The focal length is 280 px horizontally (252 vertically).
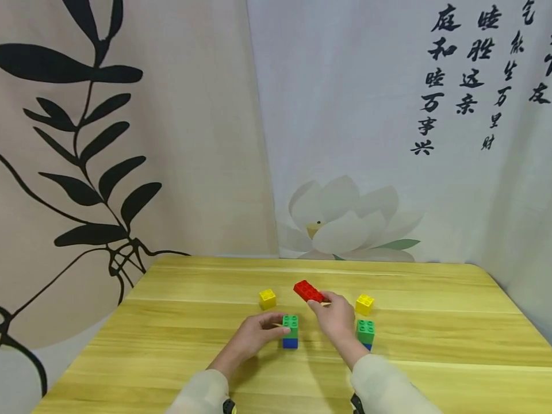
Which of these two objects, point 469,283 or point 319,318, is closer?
point 319,318

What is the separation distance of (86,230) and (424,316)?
0.78 m

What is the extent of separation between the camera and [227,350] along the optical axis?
47.6 centimetres

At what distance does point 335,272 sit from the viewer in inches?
30.83

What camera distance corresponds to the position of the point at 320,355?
57.2 centimetres

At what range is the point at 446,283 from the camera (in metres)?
0.73

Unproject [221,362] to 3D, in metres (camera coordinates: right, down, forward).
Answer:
(-0.087, 0.279, 0.451)

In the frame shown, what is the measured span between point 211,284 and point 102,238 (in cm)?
28.9

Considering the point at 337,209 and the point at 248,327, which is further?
the point at 337,209

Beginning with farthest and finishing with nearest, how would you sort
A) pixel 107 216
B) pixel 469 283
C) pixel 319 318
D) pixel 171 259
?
pixel 171 259, pixel 469 283, pixel 107 216, pixel 319 318

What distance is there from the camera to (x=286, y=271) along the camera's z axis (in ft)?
2.62

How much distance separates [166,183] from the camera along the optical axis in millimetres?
737

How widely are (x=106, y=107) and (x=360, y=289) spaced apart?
0.76m

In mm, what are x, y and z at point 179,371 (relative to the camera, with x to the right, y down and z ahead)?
(-184, 348, 540)

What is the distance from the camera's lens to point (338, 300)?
51.5cm

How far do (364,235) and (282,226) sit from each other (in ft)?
0.78

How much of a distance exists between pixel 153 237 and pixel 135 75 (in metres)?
0.49

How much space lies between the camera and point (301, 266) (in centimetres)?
81.4

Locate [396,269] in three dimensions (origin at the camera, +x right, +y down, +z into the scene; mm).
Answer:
(353, 204, 785)

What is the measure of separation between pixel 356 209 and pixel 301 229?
166mm

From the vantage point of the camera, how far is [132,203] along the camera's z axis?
0.74 m

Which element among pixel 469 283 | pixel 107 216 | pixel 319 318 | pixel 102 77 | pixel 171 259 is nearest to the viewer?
pixel 319 318

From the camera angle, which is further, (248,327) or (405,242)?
(405,242)
